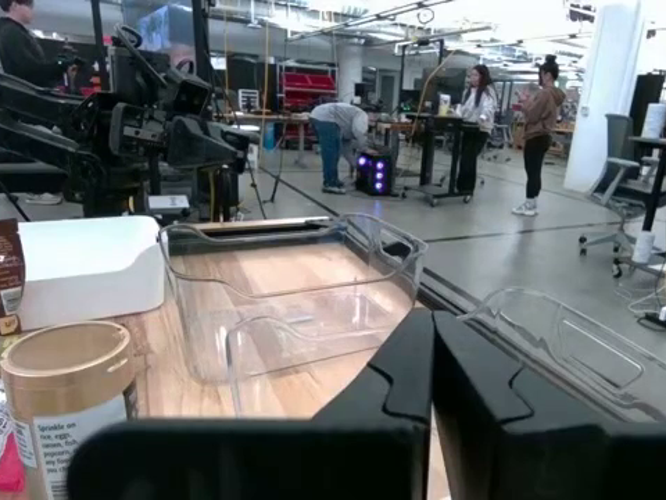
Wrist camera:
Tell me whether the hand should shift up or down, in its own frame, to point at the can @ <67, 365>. Down.
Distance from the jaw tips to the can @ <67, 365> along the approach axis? 105 mm.
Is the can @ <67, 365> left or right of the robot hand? Left.
